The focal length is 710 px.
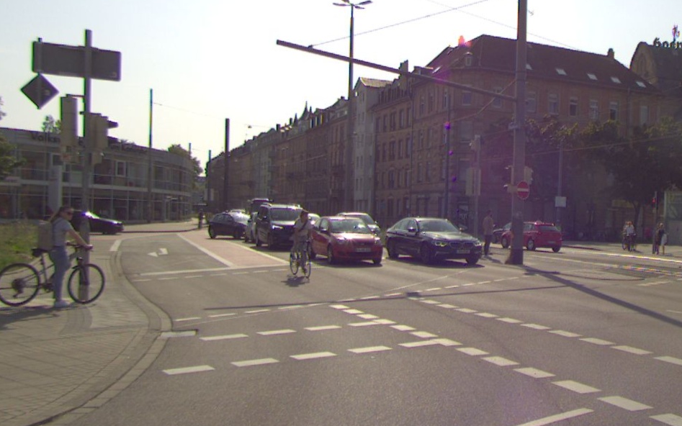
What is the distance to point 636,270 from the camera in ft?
70.2

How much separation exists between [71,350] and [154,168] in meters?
74.3

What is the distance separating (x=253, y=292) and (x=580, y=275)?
8457 millimetres

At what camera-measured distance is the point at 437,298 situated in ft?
45.0

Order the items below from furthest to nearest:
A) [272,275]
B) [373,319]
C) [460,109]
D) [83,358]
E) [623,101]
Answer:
[623,101] → [460,109] → [272,275] → [373,319] → [83,358]

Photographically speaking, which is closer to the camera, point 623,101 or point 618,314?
point 618,314

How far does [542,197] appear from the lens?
2432 inches

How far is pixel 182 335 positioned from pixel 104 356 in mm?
1775

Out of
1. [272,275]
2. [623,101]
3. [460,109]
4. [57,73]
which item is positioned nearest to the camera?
[57,73]

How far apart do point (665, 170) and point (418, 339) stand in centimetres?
6027

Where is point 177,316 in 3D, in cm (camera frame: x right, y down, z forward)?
(-245, 155, 1151)

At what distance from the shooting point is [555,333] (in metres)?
9.35

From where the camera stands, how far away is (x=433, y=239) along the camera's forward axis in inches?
884

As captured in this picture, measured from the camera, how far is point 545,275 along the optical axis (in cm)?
1829

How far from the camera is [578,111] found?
233ft

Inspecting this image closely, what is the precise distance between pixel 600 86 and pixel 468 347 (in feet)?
228

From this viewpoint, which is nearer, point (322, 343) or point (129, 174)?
point (322, 343)

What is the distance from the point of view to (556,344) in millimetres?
8559

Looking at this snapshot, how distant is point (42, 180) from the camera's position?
6308 centimetres

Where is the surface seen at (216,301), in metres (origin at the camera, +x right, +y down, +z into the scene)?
(-2.20, 1.55, 13.53)

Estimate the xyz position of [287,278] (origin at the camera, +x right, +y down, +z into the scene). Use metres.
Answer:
(-1.24, 1.54, 17.96)

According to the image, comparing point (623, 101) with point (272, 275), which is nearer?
point (272, 275)

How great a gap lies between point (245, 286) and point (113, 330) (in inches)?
243
